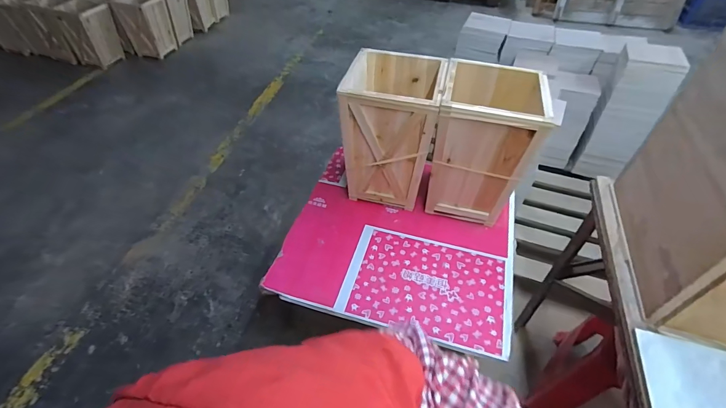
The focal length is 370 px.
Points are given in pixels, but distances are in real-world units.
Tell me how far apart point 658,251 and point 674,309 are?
0.10 m

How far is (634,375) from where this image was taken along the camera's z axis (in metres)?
0.55

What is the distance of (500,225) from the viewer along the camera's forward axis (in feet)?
3.54

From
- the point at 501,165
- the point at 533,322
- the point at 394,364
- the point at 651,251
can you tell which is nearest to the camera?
the point at 394,364

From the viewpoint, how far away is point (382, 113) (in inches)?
35.23

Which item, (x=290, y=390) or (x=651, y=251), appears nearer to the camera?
(x=290, y=390)

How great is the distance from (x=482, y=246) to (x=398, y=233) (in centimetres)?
23.8

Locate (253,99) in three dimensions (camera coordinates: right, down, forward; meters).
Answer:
(-0.703, -0.675, 2.360)

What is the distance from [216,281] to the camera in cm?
143.8

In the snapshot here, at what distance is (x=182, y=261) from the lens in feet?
4.95

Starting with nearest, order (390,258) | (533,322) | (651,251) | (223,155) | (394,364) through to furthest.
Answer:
(394,364)
(651,251)
(390,258)
(533,322)
(223,155)

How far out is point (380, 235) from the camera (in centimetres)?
104.7

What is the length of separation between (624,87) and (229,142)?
75.07 inches

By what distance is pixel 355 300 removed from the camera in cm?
90.9

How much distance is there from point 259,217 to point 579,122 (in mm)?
1484

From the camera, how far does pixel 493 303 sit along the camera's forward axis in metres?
0.91

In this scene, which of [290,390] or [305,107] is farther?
[305,107]

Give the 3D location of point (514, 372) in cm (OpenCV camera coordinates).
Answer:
(49.1, 54.5, 118.8)

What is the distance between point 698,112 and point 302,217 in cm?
89.8

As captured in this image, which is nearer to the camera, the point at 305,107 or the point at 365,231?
the point at 365,231

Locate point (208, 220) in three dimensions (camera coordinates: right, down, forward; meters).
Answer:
(-0.689, 0.075, 1.634)

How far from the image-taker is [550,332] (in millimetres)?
1324

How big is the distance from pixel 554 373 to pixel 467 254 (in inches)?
18.13
